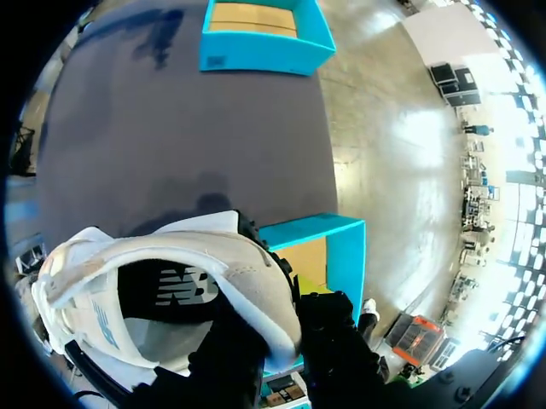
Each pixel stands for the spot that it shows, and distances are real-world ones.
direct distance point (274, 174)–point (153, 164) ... 0.28 m
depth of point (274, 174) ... 0.41 m
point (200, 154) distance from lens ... 0.34 m
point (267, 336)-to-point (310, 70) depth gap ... 0.32 m
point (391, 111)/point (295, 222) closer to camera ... Point (295, 222)
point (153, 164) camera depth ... 0.30 m
